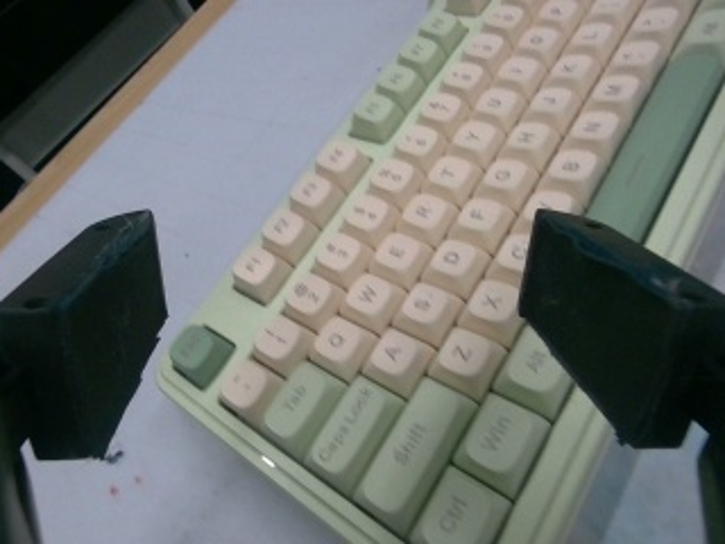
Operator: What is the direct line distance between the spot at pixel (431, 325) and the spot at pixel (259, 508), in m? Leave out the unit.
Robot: 0.090
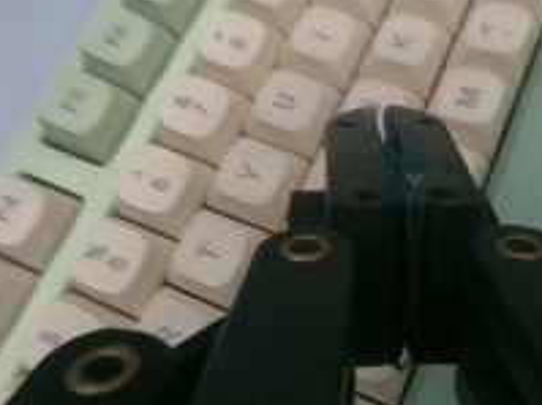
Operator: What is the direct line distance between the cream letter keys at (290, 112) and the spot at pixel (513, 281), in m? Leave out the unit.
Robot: 0.076
